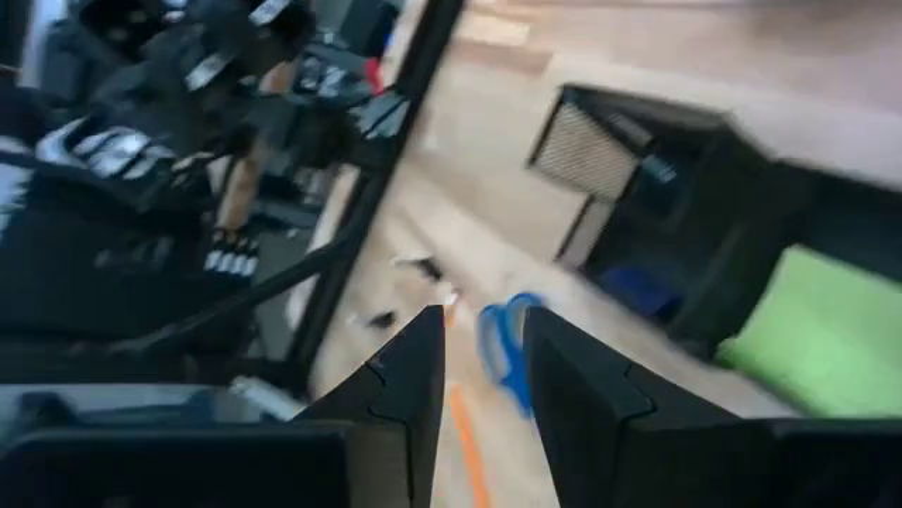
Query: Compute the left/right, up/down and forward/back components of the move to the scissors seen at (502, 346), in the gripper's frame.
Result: Right by 3.4 centimetres, down by 15.7 centimetres, forward by 24.2 centimetres
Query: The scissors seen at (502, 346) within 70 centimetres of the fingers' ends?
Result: Yes
